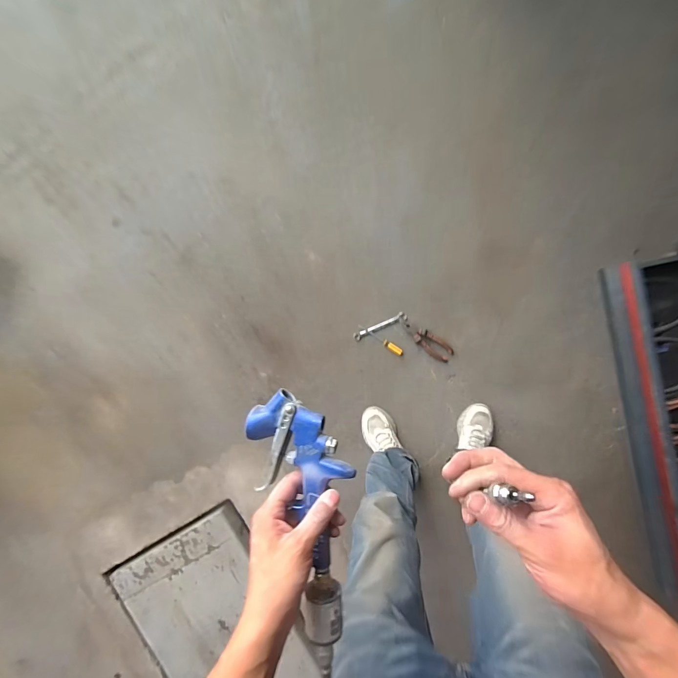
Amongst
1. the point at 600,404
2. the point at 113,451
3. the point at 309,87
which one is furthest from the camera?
the point at 113,451

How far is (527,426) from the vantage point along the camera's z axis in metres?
1.074

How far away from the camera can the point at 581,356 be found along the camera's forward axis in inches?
40.81

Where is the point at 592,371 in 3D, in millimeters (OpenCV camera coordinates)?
(763, 98, 1025)

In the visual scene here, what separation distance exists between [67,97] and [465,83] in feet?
4.418

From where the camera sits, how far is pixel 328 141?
113.0 cm

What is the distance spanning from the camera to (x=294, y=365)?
1164 millimetres

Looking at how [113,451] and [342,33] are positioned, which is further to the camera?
[113,451]

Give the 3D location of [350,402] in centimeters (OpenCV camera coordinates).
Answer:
(4.1, 21.8, 116.1)

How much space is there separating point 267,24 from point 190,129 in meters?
0.413

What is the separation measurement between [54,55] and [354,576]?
179.1cm

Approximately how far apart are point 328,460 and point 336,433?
854mm

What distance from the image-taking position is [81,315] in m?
1.305

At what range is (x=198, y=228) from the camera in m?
1.175

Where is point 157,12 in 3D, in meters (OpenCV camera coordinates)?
(-0.625, -1.124, 1.172)

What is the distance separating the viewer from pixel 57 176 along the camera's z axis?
1248 mm

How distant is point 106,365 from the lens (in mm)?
1286

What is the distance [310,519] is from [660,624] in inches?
9.89

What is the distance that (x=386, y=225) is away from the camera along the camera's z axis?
1125 millimetres

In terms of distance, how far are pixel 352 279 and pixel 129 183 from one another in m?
0.864

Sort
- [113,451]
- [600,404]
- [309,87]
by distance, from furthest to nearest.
[113,451]
[309,87]
[600,404]

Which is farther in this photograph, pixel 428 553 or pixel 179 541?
pixel 179 541
